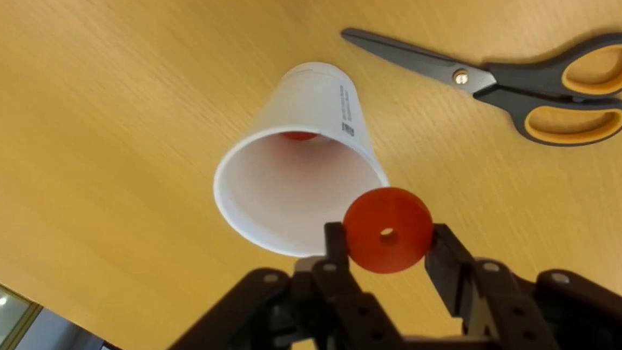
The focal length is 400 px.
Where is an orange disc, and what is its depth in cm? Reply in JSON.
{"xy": [387, 211], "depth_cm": 15.3}
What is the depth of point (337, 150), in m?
0.288
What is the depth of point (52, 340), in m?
2.354
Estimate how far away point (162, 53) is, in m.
0.269
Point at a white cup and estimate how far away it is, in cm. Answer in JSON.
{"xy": [314, 103], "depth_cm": 19.8}
